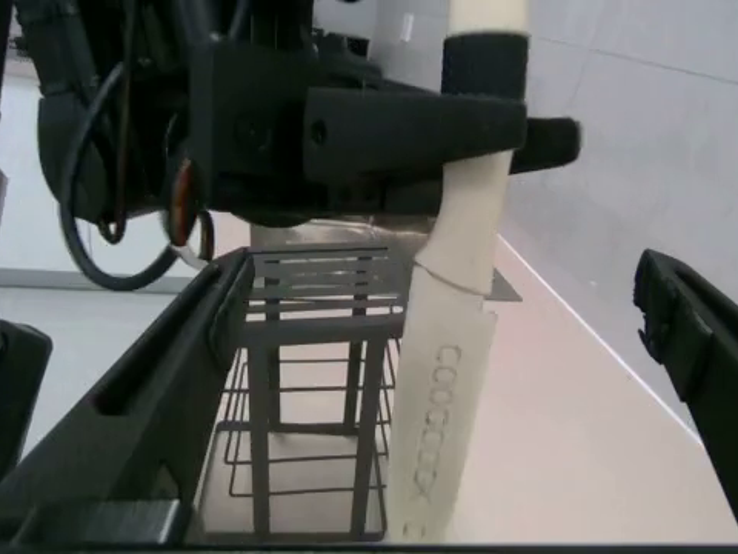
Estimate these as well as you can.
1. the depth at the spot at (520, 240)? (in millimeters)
Roughly 899 mm.
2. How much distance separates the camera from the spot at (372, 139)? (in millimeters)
Somewhere near 121 mm.
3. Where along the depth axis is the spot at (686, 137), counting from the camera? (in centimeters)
The camera is 62.5 cm from the spot at (686, 137).
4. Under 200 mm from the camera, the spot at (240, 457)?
No.
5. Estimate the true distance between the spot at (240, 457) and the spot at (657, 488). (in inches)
approx 14.8 in
